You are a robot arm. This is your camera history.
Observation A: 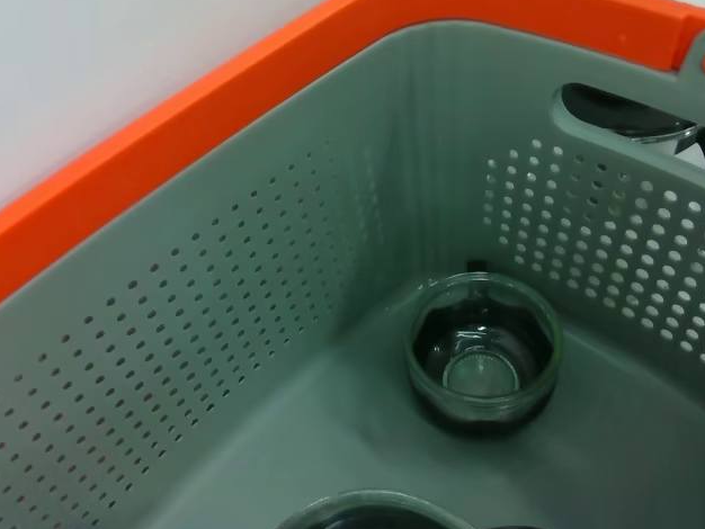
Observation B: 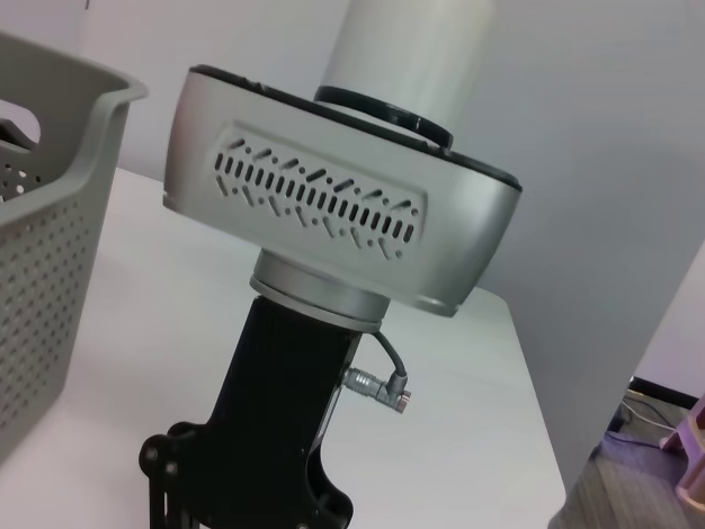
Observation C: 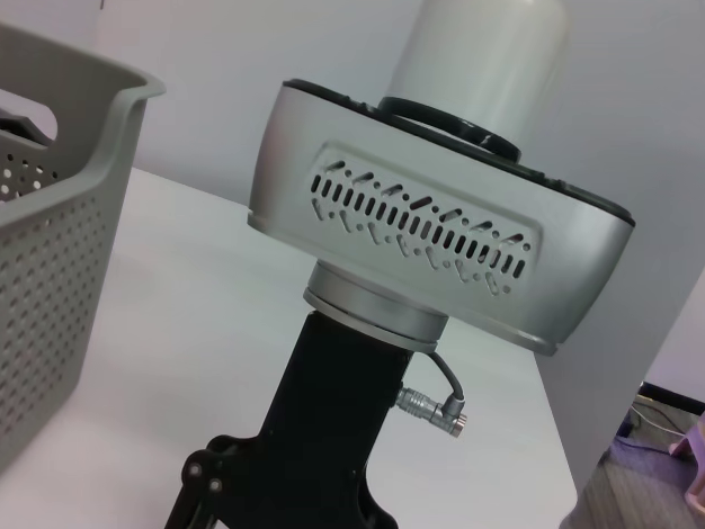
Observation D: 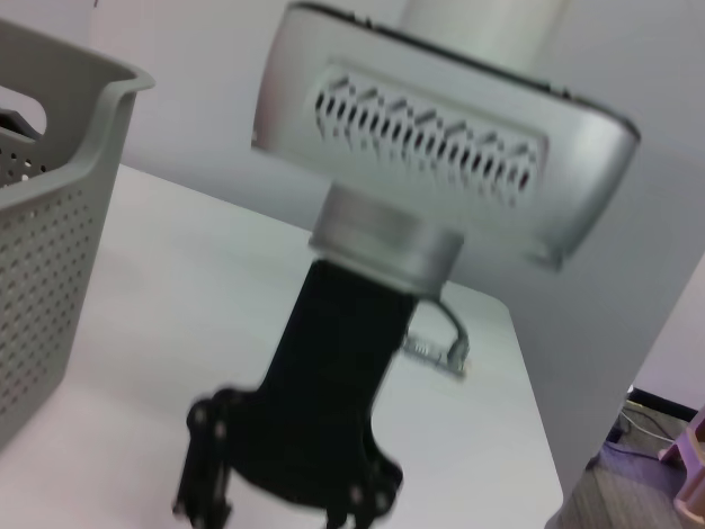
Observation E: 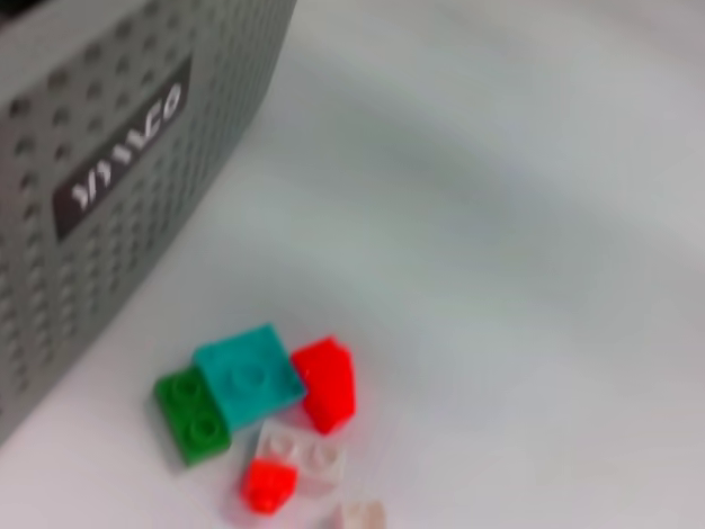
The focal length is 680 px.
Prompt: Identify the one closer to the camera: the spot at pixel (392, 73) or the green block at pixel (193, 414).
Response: the green block at pixel (193, 414)

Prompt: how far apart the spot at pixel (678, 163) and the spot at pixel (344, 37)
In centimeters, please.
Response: around 21.6cm

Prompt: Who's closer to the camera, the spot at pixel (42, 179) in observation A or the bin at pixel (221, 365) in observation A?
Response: the spot at pixel (42, 179) in observation A

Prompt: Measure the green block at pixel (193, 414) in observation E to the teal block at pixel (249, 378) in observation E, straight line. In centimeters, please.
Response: around 2.4cm

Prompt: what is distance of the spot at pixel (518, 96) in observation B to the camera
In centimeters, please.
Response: around 80.5cm

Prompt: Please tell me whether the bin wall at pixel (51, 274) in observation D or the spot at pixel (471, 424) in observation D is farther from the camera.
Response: the spot at pixel (471, 424) in observation D

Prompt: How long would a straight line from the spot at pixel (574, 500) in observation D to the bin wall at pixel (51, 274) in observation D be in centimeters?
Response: around 176.2cm

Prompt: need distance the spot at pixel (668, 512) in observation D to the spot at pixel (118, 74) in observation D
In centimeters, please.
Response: around 198.6cm

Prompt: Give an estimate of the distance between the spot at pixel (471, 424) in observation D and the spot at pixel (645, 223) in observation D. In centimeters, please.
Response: around 42.5cm

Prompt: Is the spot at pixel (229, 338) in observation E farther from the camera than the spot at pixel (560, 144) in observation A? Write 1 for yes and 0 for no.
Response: 0

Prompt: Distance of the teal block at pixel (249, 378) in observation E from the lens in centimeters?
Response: around 24.3cm

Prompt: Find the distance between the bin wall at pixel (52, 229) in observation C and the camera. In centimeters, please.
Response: around 29.4cm

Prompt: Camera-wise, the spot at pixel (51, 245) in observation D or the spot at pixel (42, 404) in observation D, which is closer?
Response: the spot at pixel (51, 245) in observation D

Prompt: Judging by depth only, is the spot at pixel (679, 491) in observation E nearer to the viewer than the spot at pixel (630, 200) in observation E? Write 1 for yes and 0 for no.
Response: 1

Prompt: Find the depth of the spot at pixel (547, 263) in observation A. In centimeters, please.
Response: around 35.1cm

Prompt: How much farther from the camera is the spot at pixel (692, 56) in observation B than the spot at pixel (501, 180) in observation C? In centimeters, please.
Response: 56.3cm

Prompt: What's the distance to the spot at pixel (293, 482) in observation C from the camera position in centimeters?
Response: around 24.5cm

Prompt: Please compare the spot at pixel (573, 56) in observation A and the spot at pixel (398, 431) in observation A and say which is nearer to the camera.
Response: the spot at pixel (573, 56) in observation A

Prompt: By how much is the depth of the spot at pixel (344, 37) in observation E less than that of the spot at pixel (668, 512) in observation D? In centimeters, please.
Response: 152.1cm

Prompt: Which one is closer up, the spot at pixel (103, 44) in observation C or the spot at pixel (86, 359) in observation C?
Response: the spot at pixel (86, 359) in observation C

